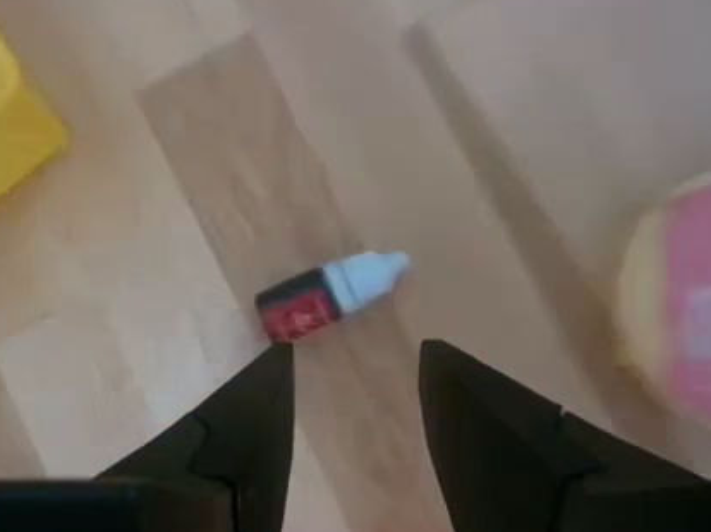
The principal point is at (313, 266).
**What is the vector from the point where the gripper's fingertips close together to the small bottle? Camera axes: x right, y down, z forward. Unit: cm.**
(-1.0, -0.8, 6.2)

